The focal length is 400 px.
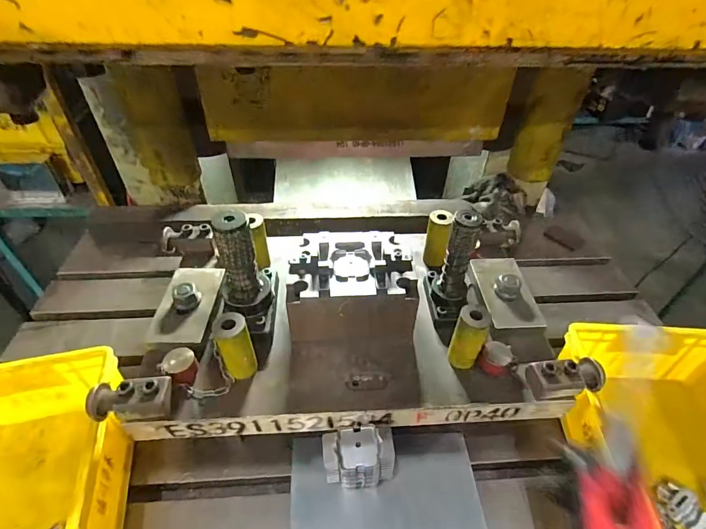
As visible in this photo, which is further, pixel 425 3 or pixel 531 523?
pixel 531 523

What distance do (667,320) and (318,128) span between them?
2230 millimetres

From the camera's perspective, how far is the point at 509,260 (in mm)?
685

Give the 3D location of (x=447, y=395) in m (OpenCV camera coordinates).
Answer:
(0.129, 0.179, 0.529)

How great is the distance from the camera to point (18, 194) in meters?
1.243

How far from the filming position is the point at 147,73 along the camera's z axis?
280 millimetres

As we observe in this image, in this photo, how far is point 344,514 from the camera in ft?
1.730

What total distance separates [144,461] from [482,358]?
52.1 centimetres

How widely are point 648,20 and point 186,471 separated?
0.676 m

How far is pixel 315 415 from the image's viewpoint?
1.667 feet

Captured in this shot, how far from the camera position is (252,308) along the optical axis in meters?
0.575

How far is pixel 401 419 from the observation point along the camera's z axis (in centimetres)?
52.1

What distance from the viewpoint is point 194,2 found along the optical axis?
0.115 metres

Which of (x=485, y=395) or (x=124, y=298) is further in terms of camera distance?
(x=124, y=298)

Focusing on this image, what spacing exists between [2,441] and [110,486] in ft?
0.681

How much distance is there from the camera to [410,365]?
1.818 ft

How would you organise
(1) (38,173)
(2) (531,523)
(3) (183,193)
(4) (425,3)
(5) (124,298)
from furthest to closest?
1. (1) (38,173)
2. (3) (183,193)
3. (5) (124,298)
4. (2) (531,523)
5. (4) (425,3)

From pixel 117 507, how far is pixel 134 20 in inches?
24.45

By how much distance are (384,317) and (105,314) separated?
62.0 cm

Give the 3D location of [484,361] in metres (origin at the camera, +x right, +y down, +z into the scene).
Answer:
(0.186, 0.137, 0.546)

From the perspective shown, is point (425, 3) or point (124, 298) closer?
point (425, 3)

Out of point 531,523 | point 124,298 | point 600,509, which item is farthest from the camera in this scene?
point 124,298

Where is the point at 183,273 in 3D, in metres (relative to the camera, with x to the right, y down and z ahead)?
(-0.271, 0.017, 0.641)
